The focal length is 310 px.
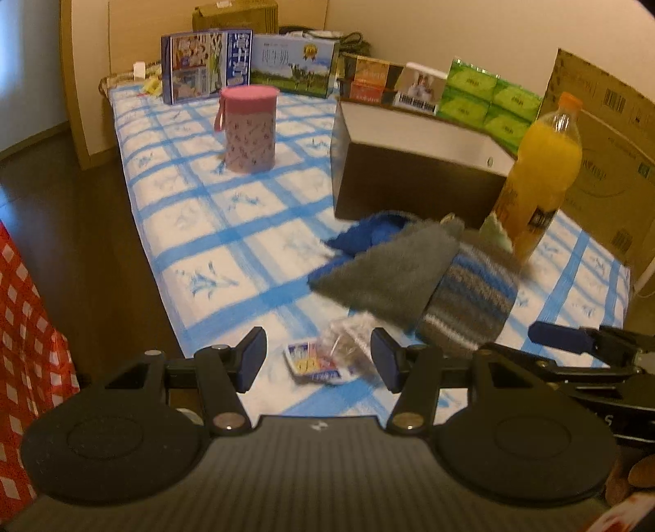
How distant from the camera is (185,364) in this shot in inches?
3.40

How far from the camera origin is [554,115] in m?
0.26

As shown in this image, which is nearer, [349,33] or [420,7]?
[420,7]

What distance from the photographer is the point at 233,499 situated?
3.6cm

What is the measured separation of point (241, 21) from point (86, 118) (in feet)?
3.15

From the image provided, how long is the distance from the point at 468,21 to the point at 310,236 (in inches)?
54.22

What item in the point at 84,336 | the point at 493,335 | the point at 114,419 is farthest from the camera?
the point at 84,336

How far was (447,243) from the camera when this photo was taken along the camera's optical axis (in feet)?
1.05

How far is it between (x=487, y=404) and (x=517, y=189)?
35.9 cm

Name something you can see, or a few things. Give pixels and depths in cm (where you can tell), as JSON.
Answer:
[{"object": "pink canister", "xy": [249, 128], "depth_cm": 43.8}, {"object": "open dark box", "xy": [414, 183], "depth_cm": 38.2}, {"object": "orange juice bottle", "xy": [541, 175], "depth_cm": 28.8}, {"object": "grey fleece cloth", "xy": [389, 266], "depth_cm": 31.3}, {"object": "pale green cloth", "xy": [494, 236]}, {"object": "small card packet", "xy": [314, 361], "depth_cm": 25.8}]

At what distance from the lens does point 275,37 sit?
0.79m

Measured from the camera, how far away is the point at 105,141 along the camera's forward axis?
1.31 m

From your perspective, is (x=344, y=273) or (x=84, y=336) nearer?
(x=344, y=273)

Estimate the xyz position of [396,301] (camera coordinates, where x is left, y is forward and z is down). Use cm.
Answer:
(-7.7, 29.6, 4.2)

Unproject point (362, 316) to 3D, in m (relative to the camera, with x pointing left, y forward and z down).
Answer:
(-0.042, 0.290, 0.055)

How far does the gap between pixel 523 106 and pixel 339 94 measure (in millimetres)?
614

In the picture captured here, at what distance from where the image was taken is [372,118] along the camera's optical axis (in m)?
0.55

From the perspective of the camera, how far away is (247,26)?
1.17 metres
